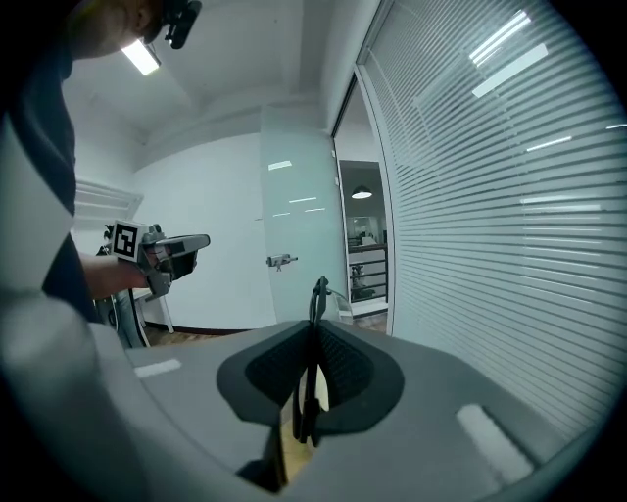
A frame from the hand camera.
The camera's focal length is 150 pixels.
Please report the distance between the lens and the spot at pixel (231, 203).

Maybe 5.1 feet.

Not the pixel distance, the real one: how far is the spot at pixel (426, 246) from the spot at pixel (258, 193)?

My estimate is 5.4 feet.

how far is it the spot at pixel (220, 276) to the spot at pixel (350, 130)

I'd say 8.6 feet.

I'm trying to figure out how much farther back the spot at pixel (350, 130) is than the spot at pixel (269, 219). Any idea?

By about 2.1 feet.

Tell me the depth offset from the spot at pixel (284, 256) to the spot at pixel (220, 276).

The gap is 1.5 feet.

Distance between the spot at pixel (231, 203) and the spot at pixel (269, 219) please

Best guess: 2.6 feet.

